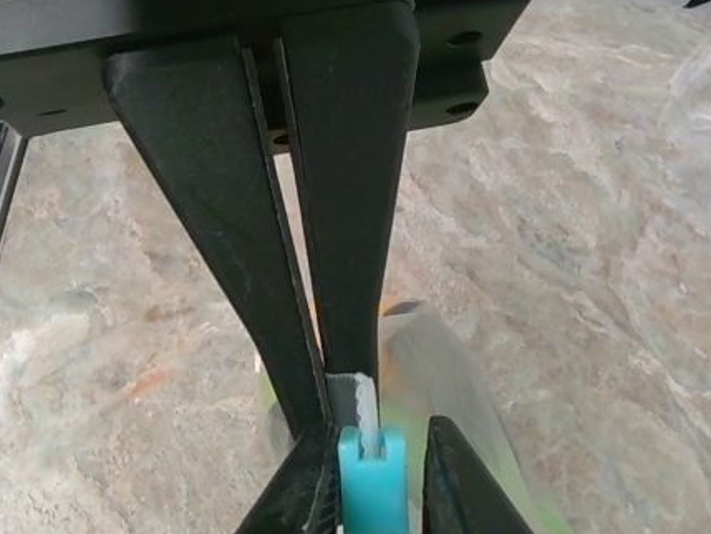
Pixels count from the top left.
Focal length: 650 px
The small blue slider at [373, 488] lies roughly 1.1 cm from the fingertips.
